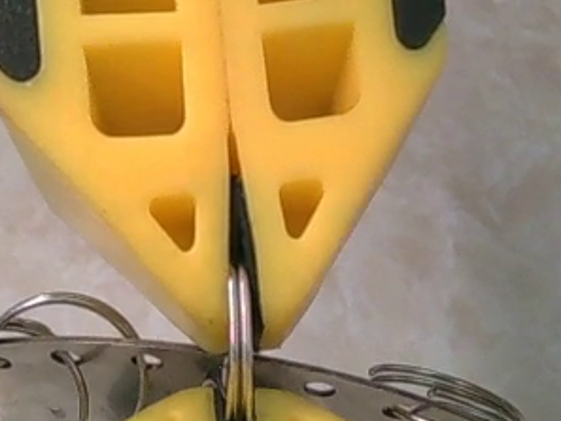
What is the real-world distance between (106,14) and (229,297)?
0.119ft

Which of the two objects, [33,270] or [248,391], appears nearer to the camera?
[248,391]

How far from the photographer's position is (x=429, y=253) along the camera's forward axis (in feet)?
1.40

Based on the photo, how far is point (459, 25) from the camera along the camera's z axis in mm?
549

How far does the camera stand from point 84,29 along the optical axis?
0.253ft

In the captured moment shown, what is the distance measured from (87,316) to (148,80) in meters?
0.31

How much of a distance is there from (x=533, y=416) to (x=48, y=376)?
30.2cm

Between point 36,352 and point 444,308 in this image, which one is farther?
point 444,308

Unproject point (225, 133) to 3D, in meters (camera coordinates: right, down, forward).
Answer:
(-0.006, -0.008, 0.080)

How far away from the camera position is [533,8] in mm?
573

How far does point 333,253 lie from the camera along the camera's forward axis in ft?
0.28

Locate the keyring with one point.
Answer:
[102,370]

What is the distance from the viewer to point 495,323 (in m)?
0.41

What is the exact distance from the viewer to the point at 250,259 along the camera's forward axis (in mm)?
80

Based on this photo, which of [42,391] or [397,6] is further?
[42,391]

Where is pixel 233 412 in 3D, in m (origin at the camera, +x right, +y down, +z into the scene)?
(-0.005, 0.023, 0.085)

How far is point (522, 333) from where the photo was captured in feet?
1.33
